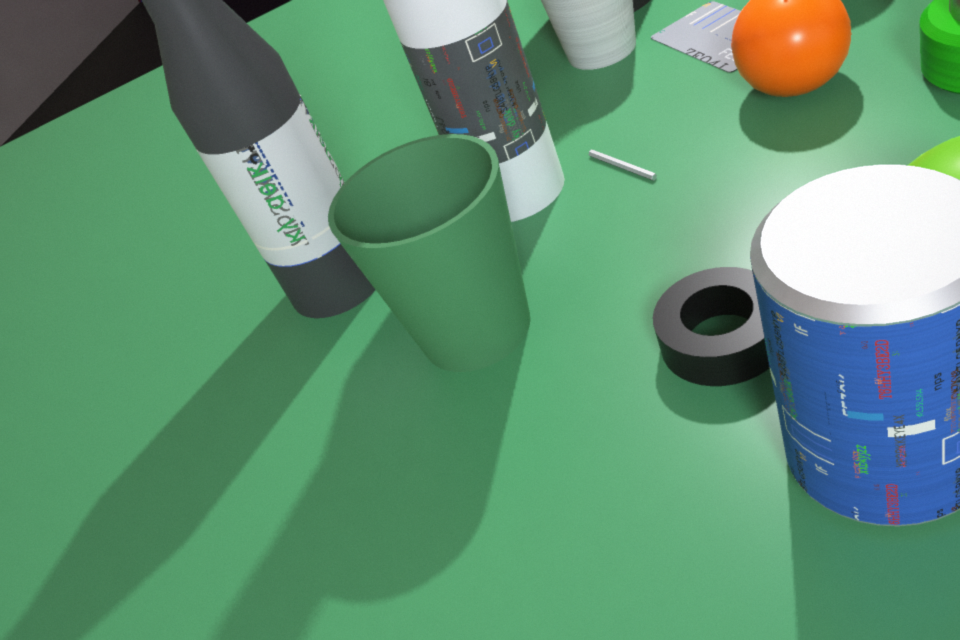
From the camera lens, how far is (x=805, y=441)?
33.1 centimetres

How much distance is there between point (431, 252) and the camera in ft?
1.338

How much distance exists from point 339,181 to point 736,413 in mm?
245

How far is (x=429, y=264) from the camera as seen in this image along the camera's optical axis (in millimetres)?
413

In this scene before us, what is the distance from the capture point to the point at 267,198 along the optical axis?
1.597ft

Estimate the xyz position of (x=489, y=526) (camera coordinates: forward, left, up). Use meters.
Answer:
(0.399, -0.004, -0.087)

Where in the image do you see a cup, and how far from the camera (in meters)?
(447, 264), 0.415 meters

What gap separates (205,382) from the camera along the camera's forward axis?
53.5 centimetres

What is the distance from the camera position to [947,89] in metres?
0.502

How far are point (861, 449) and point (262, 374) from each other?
0.323 meters

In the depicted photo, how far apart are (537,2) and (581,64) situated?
0.132 m

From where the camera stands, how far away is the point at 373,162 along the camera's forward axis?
0.461 metres

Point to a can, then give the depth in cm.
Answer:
(867, 339), 27.7 cm

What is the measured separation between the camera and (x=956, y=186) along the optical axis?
11.65 inches

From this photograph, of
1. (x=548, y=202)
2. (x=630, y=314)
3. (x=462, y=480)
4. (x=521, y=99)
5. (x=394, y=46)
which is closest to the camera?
(x=462, y=480)

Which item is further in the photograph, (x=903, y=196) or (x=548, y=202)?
(x=548, y=202)

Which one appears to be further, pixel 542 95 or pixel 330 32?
pixel 330 32

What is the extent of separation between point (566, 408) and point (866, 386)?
0.163m

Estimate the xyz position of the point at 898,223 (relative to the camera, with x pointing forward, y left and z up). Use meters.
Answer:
(0.292, -0.129, 0.030)
